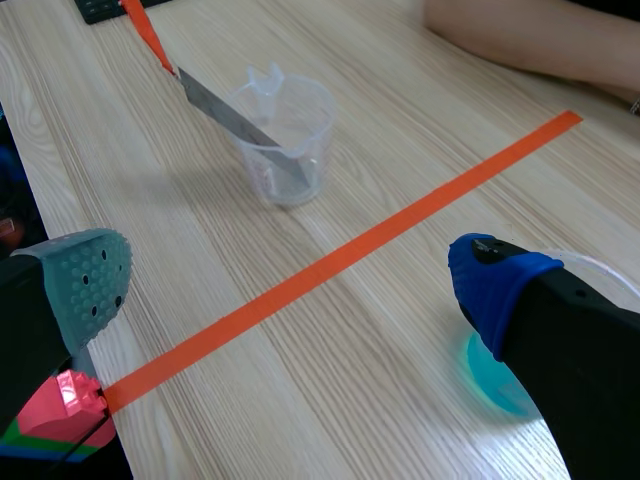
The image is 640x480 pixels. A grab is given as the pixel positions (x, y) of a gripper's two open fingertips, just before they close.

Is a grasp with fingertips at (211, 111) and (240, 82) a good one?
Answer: No

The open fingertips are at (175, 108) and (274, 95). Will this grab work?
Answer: Yes

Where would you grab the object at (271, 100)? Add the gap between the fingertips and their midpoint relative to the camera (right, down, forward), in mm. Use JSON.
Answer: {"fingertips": [[191, 129], [257, 68]], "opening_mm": 88, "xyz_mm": [-83, -117, 323]}

